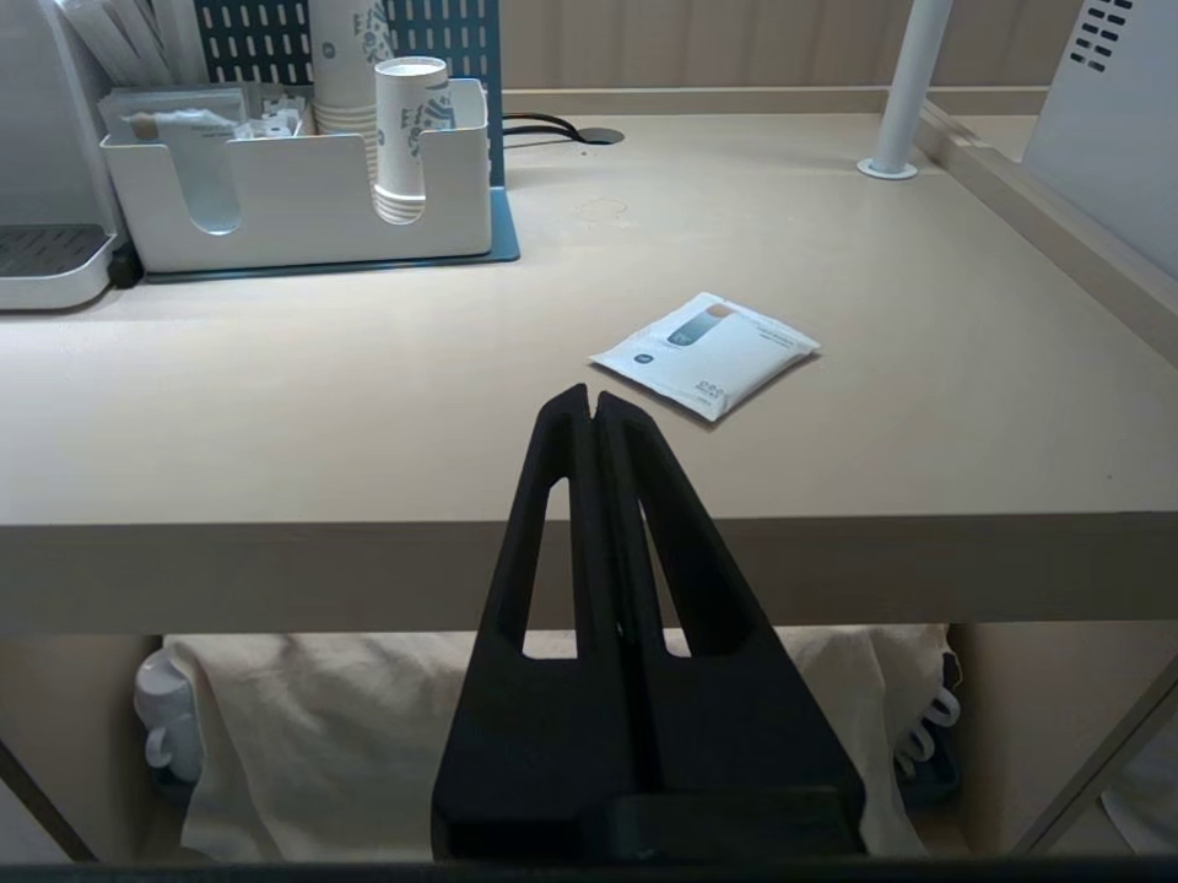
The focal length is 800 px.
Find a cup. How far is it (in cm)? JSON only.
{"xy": [410, 77], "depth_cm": 56.9}
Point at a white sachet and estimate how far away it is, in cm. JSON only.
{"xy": [716, 347], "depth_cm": 53.4}
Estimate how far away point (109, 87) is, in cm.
59.9
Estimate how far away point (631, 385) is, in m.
0.508
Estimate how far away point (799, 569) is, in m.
0.441
